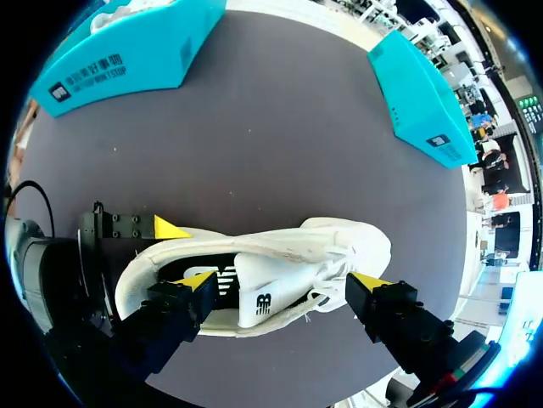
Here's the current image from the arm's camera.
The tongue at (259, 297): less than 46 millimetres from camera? no
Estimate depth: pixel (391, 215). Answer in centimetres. roughly 28.0 centimetres
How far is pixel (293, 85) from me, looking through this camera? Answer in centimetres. roughly 23.8 centimetres
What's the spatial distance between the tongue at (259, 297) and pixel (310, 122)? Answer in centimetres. roughly 23.5 centimetres
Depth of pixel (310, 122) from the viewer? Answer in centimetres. roughly 24.0 centimetres
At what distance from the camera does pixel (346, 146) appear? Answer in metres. roughly 0.257 metres
